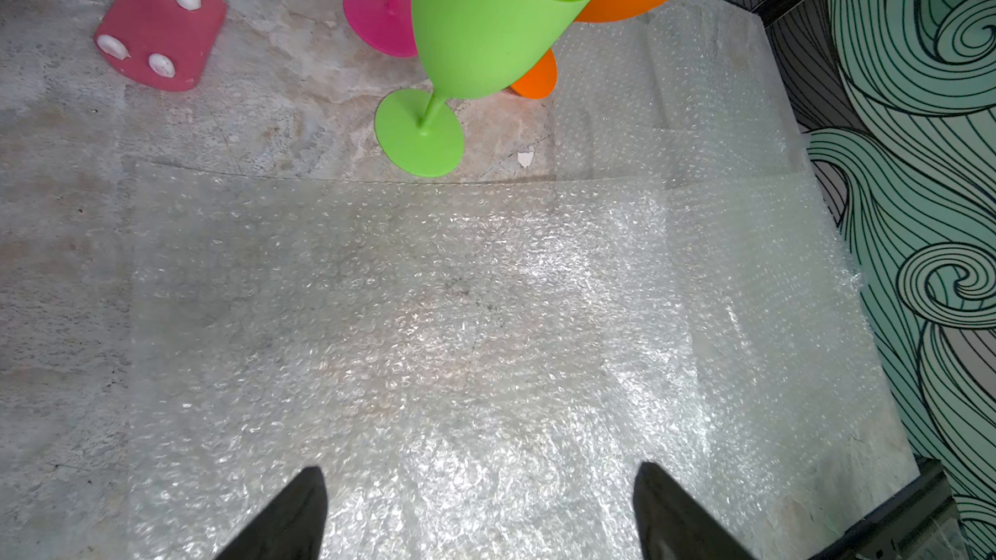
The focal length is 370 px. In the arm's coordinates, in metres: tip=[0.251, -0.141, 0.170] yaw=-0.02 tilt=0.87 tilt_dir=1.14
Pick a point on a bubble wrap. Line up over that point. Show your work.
Bubble wrap: pixel (416, 329)
Spot straight below the gripper: (372, 424)
Error right in the picture: about 0.025 m
Error up in the picture: about 0.058 m
Picture right, in the arm's axes = (cos(yaw), sin(yaw)) = (cos(-0.02), sin(-0.02)) = (1.000, -0.020)
Picture up, in the arm's axes = (-sin(yaw), cos(yaw)) = (0.020, 1.000)
Move = error right * picture right + error up * picture up = 0.025 * (1.000, -0.020) + 0.058 * (0.020, 1.000) = (0.026, 0.058) m
New position = tip + move = (0.251, -0.141) + (0.026, 0.058) = (0.277, -0.083) m
Length of the move = sqrt(0.026^2 + 0.058^2) = 0.064 m
Lined up before the move (within 0.02 m)? 0.064 >= 0.02, so no
